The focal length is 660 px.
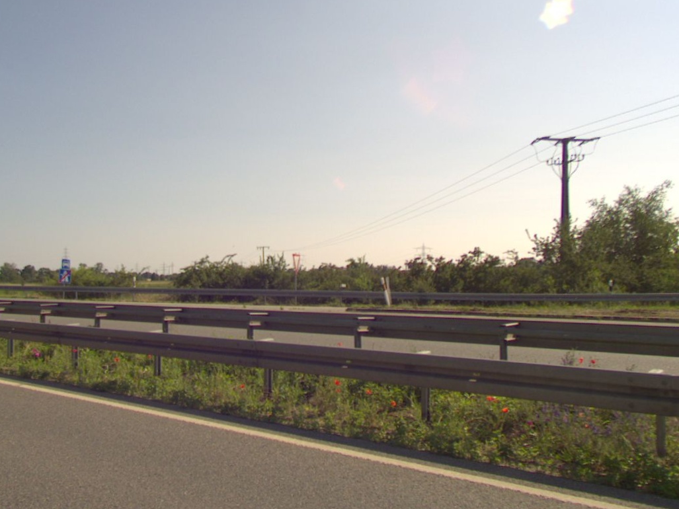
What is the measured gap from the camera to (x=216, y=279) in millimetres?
37903

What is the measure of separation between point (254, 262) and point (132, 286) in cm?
697

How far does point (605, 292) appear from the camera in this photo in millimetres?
31154

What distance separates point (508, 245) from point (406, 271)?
5.42 metres

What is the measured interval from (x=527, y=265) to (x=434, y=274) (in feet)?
16.4

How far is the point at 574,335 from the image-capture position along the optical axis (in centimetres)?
801

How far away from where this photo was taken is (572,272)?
1421 inches

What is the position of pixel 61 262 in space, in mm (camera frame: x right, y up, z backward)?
(-18825, -481, -42683)

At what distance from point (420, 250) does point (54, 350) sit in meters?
28.5

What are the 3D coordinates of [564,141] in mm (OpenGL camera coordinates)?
(16915, 8365, -53505)

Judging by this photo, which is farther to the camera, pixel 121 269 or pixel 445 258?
pixel 121 269

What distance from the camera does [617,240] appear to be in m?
46.6

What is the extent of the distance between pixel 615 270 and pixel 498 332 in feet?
101

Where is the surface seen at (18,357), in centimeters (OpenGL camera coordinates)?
(-542, -171, -1053)

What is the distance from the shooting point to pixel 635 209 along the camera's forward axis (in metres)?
49.1

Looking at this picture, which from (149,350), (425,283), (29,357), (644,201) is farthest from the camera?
(644,201)

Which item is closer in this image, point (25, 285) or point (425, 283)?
point (425, 283)

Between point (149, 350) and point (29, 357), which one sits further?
point (29, 357)

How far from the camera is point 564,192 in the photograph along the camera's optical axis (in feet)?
175

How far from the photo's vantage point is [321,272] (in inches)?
1479

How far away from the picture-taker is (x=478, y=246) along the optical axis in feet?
123

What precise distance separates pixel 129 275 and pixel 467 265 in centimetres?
2107

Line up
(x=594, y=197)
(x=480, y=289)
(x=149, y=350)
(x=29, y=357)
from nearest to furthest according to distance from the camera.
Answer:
(x=149, y=350)
(x=29, y=357)
(x=480, y=289)
(x=594, y=197)
